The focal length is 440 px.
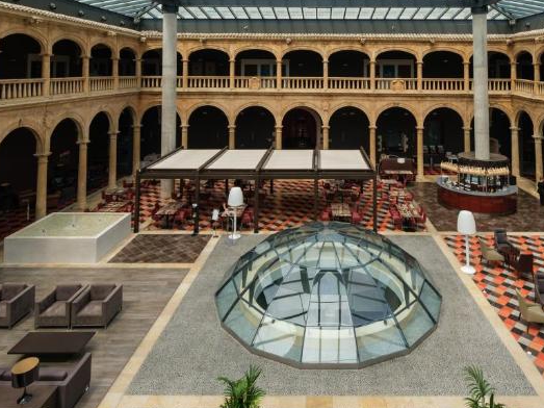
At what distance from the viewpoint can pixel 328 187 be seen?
2471 cm

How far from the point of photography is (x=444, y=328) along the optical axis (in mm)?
10511

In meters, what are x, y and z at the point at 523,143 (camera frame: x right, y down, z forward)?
(17.95, -4.38, 29.52)

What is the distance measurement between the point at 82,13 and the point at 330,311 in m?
19.7

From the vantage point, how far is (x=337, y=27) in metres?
26.2

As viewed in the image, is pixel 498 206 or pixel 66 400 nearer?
pixel 66 400

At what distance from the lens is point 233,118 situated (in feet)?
86.5

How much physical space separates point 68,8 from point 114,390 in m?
18.5

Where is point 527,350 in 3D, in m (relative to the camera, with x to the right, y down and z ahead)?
(5.71, 3.19, 9.67)

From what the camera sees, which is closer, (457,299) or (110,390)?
(110,390)

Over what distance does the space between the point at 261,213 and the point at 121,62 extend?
1777 centimetres

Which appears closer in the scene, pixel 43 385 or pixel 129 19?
pixel 43 385

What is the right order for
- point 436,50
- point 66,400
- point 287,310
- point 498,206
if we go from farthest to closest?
1. point 436,50
2. point 498,206
3. point 287,310
4. point 66,400

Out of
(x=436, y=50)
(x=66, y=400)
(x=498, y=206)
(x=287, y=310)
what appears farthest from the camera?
(x=436, y=50)

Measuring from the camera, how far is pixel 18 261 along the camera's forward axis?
15813 mm

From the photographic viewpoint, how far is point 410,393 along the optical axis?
8.42m

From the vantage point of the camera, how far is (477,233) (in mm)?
16620

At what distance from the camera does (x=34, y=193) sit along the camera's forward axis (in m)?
24.0

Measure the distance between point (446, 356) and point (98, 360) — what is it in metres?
7.40

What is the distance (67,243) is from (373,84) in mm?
18372

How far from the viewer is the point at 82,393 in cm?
896

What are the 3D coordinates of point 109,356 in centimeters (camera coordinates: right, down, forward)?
(-341, 319, 1018)

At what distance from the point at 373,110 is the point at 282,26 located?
7928 mm
